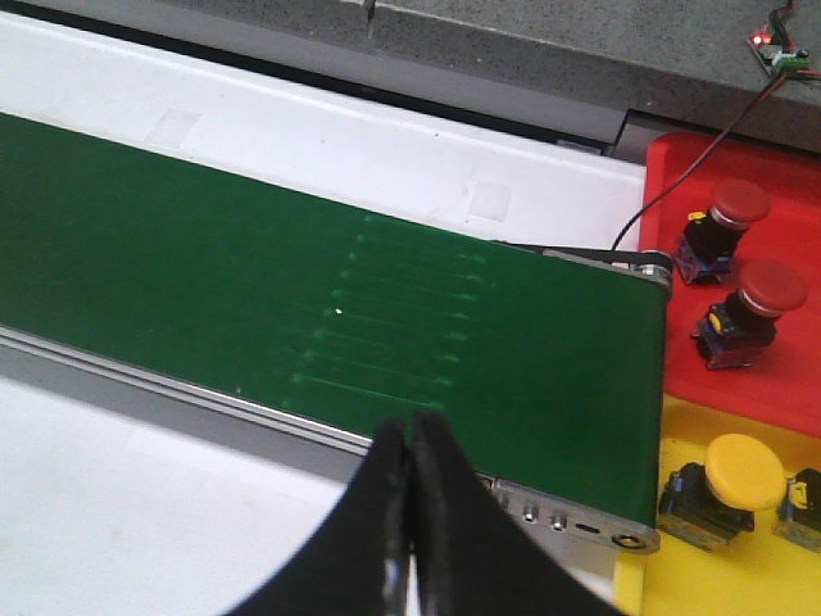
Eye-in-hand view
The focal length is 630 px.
1. Would taping a card over the left half of the image leave the red tray at <776, 392> mostly uncovered?
A) no B) yes
B) yes
2. In a Cartesian frame with y pointing up over the image, would subtracting the y of the red button at <739, 199> from the y of the yellow button at <745, 474> give a negative or positive number?
A) negative B) positive
A) negative
